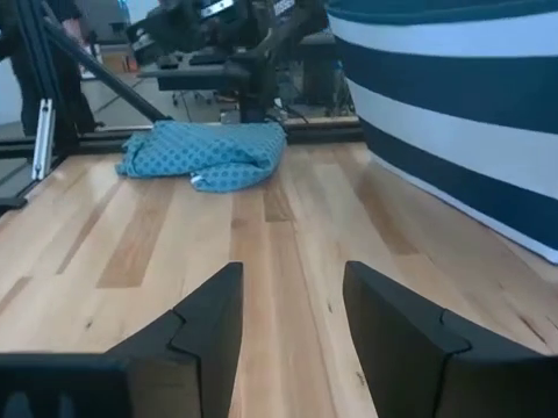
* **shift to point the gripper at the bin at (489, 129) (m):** right 0.198 and up 0.006
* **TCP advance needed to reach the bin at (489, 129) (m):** 0.248
